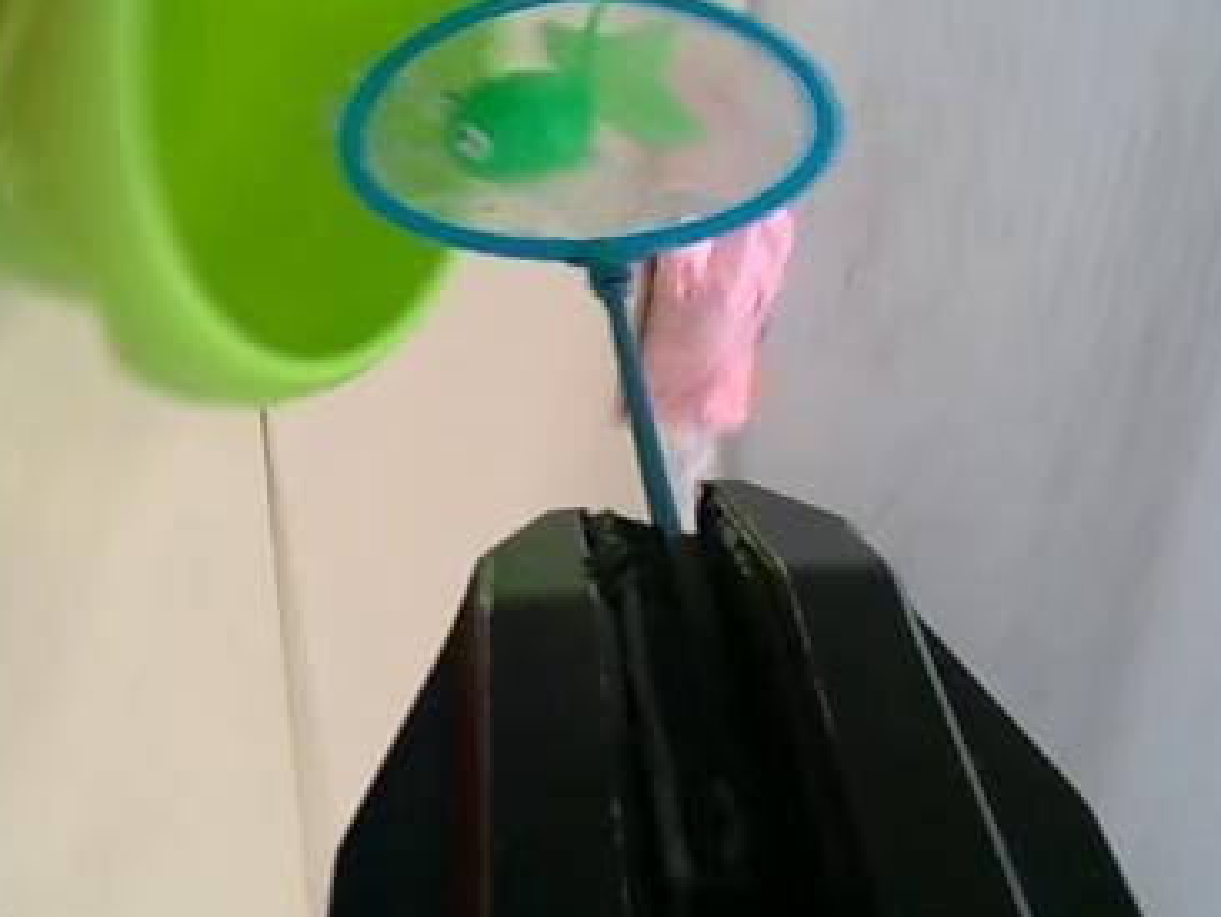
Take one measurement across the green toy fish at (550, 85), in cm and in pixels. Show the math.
Real size ≈ 3.5 cm
Edge pixels: (450, 109), (668, 59)
Size in pixels = sqrt((668 - 450)^2 + (109 - 59)^2) = 224 px
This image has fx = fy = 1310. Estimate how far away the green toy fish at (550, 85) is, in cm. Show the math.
Distance from the camera = focal length * real size / size in pixels = 1310 * 3.5 / 224 = 20.5 cm
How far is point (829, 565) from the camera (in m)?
0.073
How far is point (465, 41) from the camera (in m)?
0.196
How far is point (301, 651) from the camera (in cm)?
38.9
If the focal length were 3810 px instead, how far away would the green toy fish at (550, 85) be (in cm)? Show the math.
Distance from the camera = focal length * real size / size in pixels = 3810 * 3.5 / 224 = 59.5 cm
